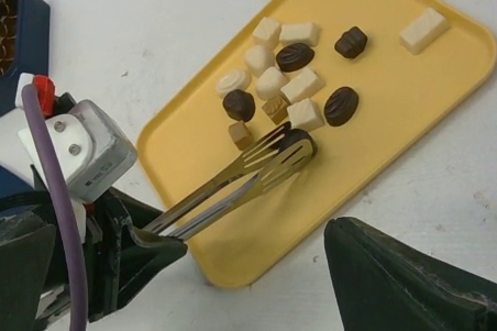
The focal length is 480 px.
Question: If the gripper was sweeping leftward in the camera view to line up with the cream cube at (304,86) and stopped now, which describes its error, overshot or stopped short?
Answer: Overshot

Question: To open up the sideways distance to the chocolate at (294,56), should the arm shift left or right as seen by the wrist camera?
Answer: Left

